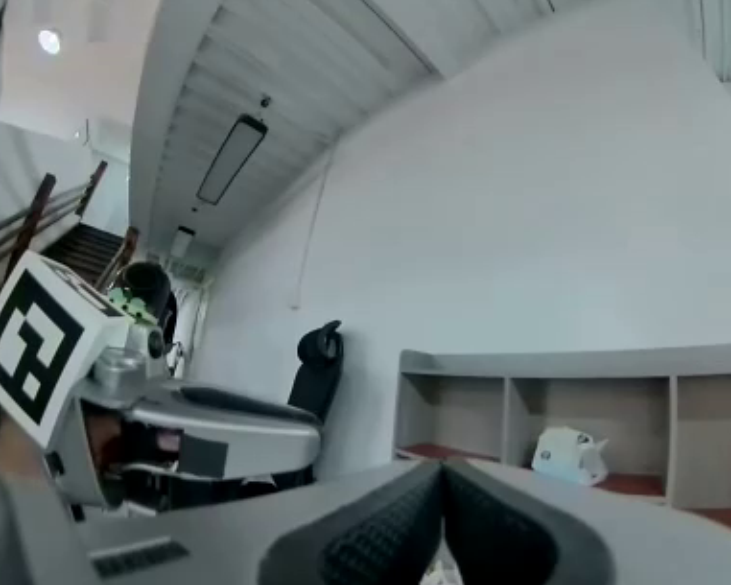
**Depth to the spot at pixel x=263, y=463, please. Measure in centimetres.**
14.2 cm.

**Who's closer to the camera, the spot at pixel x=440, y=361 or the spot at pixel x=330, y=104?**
The spot at pixel x=440, y=361.

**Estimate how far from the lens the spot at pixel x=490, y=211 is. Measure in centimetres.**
83.3 cm.

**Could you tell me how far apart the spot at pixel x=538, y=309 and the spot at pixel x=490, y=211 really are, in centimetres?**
36.4 cm.

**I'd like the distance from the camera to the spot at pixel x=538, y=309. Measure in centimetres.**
62.5 cm.

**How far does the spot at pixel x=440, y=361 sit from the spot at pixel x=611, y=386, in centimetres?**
46.0 cm.

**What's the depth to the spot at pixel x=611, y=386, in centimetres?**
44.4 cm.

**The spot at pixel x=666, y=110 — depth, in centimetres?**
45.5 cm.

